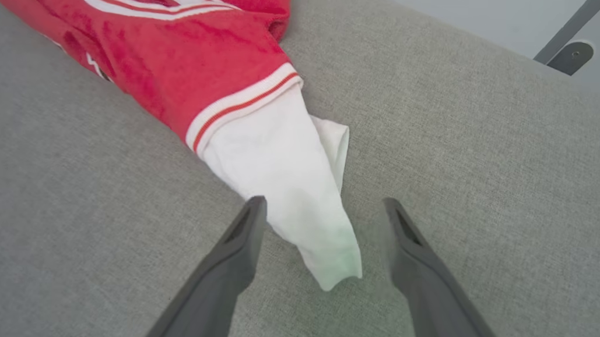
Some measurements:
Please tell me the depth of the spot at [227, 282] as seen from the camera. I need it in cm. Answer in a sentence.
The distance between the lens and the spot at [227, 282] is 7.7 cm.
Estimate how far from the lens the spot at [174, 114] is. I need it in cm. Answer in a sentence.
From the lens, the spot at [174, 114] is about 17.3 cm away.
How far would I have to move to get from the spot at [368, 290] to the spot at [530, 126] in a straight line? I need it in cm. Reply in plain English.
Straight-line distance, the spot at [368, 290] to the spot at [530, 126]: 18.5 cm.
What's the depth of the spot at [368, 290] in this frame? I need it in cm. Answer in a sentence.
The range from the camera to the spot at [368, 290] is 17.2 cm.
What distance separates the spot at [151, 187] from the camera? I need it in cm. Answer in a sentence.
The spot at [151, 187] appears at a camera distance of 19.4 cm.
